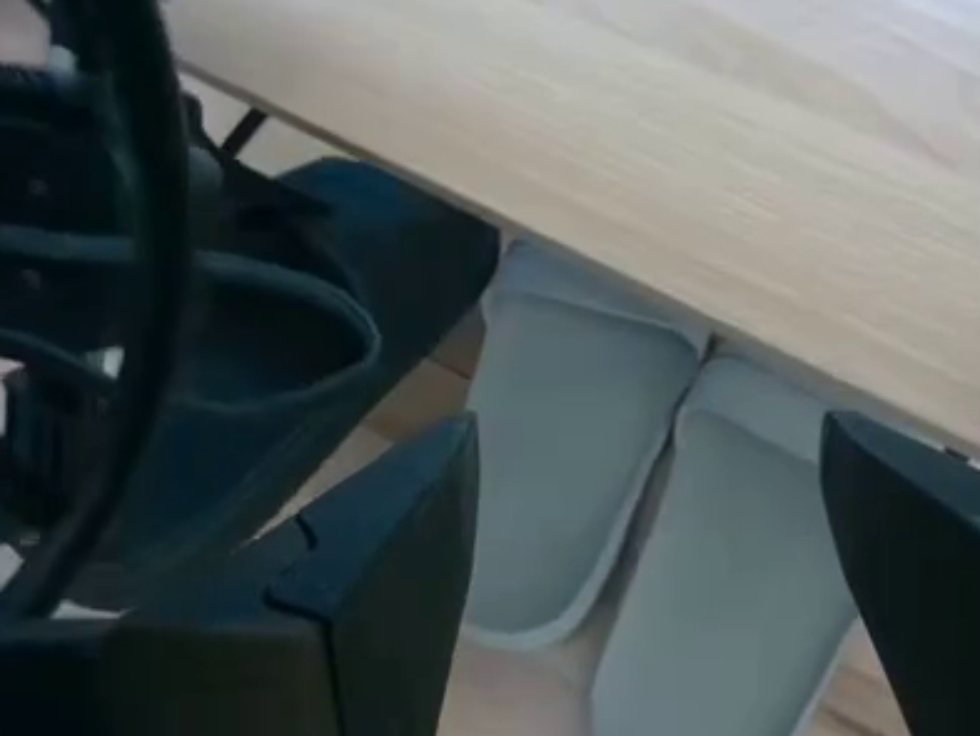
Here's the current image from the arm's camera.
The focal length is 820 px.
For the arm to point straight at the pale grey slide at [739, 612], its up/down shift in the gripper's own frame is 6.2 inches down.
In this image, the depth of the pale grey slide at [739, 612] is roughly 12.0 inches.
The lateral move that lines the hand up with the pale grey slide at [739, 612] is 1.7 inches to the right.
